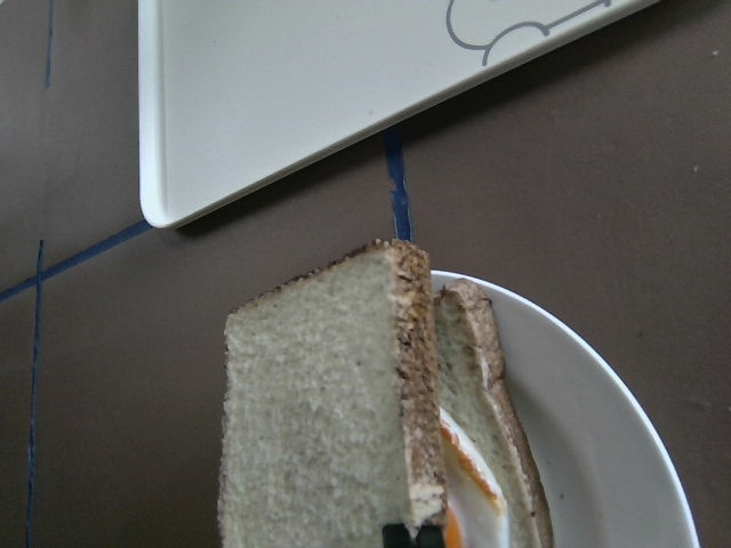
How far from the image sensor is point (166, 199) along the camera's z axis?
0.386 m

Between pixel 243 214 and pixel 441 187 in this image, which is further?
pixel 243 214

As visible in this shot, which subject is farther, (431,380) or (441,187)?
(441,187)

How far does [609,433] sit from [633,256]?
0.228 feet

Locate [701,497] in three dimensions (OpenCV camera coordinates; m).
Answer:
(0.112, 0.076, 0.176)

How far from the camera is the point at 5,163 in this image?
611 millimetres

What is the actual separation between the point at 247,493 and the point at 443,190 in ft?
0.523

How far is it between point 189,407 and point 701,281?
0.294 m

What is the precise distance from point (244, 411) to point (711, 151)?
18.9cm

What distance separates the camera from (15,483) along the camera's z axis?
0.474 meters

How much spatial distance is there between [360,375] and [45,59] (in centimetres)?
62.5

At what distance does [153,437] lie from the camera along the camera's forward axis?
361 millimetres

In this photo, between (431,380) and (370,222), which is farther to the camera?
(370,222)

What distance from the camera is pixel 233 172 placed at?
1.135 ft

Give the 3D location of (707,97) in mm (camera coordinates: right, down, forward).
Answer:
(126, -65, 194)

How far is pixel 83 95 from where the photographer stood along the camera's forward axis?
510mm

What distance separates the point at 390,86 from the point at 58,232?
0.375 metres

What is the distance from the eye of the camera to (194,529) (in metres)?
0.323

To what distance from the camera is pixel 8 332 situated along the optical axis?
1.743 feet

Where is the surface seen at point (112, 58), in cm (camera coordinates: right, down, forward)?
(-23.5, -19.7, 48.6)

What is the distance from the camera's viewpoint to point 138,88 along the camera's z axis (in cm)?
42.1

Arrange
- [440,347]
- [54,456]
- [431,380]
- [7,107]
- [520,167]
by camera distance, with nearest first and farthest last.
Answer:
[431,380]
[440,347]
[520,167]
[54,456]
[7,107]

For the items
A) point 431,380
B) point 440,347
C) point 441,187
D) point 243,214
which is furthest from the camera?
point 243,214
